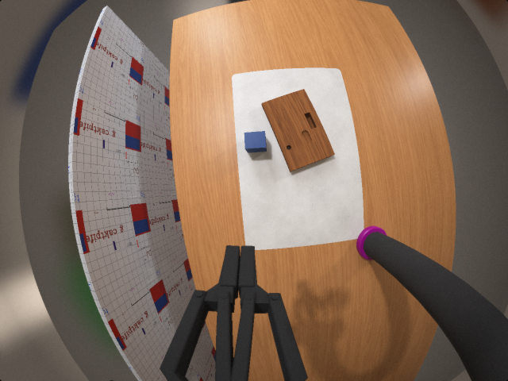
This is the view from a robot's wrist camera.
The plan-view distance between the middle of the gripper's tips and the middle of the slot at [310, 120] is 0.246 metres.
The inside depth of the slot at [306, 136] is 0.005 metres.
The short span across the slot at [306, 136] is 0.018 metres.
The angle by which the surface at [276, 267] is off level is 0°.
